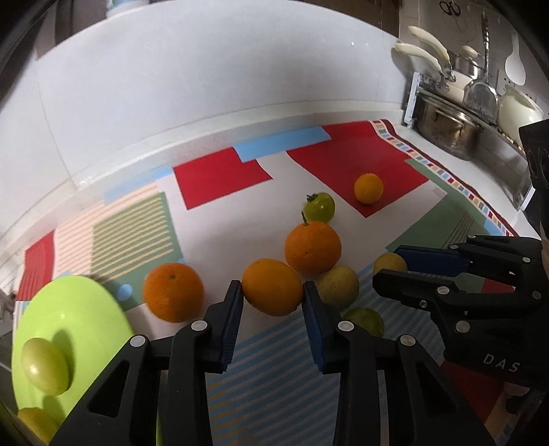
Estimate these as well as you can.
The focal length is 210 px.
Could you estimate how far the surface at (208, 315) is from the camera? [inches] Reply in plain English. -> 3.5 inches, roughly.
How far are the surface at (274, 294) and the surface at (326, 214) from each other? [inches] Reply in plain English. -> Roughly 3.9 inches.
How long would a straight line from the surface at (208, 315) to the surface at (359, 189) be? [inches] Reply in plain English. -> Estimated: 7.2 inches.
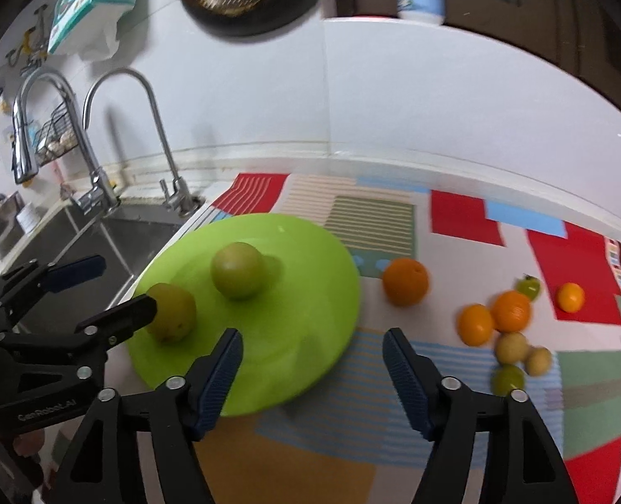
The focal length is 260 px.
Could you estimate how far the surface at (307, 466) is from the camera? [inches] Reply in plain English. -> 4.7 inches, roughly.
How far are the brighter apple at pixel (237, 270) and the lime-green plate at pixel (309, 267) from each other? [inches] Reply in plain English. -> Roughly 2.6 inches.
How long would a straight line from the duller apple at pixel (172, 313) to the green tomato at pixel (528, 287) be? [inches] Reply in plain English. -> Estimated: 12.5 inches.
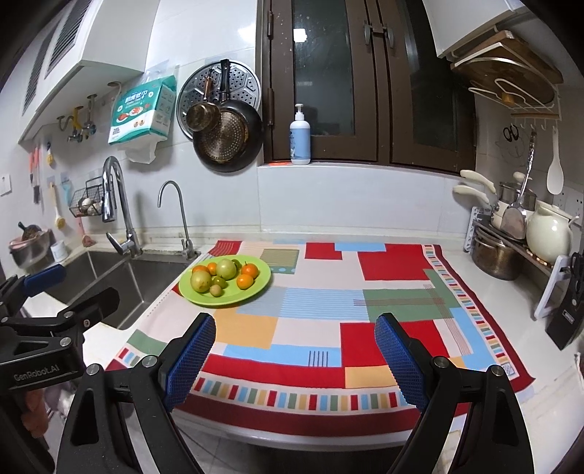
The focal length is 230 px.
Could you estimate how far the green plate at pixel (261, 283) is from the camera? [inches] Reply in plain English. -> 18.8 inches, roughly.
How far are the double steel sink at pixel (120, 284) and the green plate at pixel (261, 283) from each other? [inches] Reply in plain English. -> Roughly 18.3 inches.
How long would a straight line from the surface at (284, 431) to the patchwork cloth at pixel (321, 314) be? [inches] Reply in plain English. -> Estimated: 9.2 inches.
